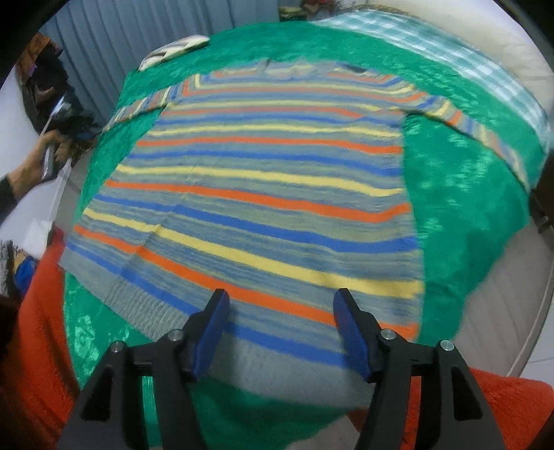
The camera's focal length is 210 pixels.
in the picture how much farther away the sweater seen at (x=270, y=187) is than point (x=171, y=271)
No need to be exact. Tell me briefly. Something like 3 cm.
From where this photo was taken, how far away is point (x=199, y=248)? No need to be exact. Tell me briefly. It's 15 cm away.
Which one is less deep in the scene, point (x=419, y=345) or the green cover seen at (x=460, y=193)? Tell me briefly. point (x=419, y=345)
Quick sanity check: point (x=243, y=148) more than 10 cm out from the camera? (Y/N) Y
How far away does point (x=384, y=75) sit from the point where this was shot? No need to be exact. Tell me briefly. Its depth is about 29 cm.
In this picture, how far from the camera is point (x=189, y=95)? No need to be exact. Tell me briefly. I'd estimate 32 cm.
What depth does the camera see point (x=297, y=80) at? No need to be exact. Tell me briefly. It's 30 cm away.
